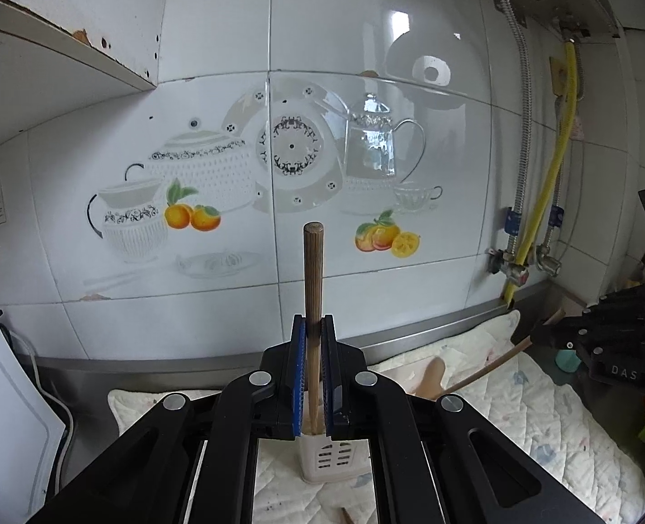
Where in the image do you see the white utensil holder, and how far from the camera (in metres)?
(333, 456), 0.255 metres

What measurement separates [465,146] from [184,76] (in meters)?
0.37

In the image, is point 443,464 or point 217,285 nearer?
point 443,464

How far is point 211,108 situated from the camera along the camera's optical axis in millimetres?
243

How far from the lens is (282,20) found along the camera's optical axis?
218 mm

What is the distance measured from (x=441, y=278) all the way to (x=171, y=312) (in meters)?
0.40

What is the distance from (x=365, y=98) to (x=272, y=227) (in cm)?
18.7

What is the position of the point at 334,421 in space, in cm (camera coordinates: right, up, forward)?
(0.3, -4.4, 6.8)

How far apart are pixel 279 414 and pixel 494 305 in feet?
1.75

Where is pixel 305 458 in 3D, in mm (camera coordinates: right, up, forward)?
(-18, -221, 256)

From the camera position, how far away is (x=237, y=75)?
235 mm

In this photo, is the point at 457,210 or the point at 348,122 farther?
the point at 457,210

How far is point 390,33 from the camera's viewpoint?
0.25 metres

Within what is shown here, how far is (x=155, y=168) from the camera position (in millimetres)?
250

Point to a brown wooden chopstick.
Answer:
(313, 277)

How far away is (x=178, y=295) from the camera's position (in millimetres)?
315

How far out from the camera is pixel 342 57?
25.4 cm

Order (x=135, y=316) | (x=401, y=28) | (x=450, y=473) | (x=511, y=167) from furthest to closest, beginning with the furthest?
(x=511, y=167) > (x=135, y=316) > (x=401, y=28) > (x=450, y=473)

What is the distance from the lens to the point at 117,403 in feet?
1.00
